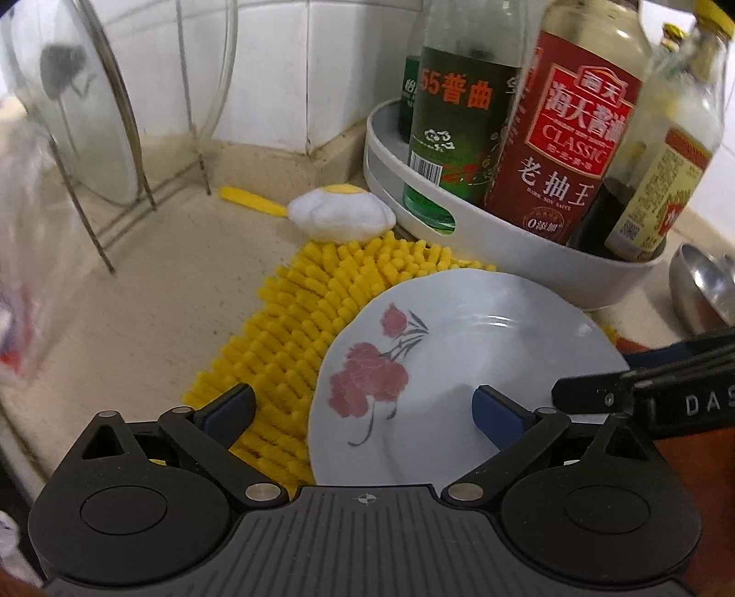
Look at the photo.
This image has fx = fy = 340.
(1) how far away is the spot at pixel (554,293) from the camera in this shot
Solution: 7.2 in.
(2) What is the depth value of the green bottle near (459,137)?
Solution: 7.2 in.
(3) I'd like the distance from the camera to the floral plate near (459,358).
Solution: 6.6 in.
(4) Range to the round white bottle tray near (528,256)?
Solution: 7.3 in.
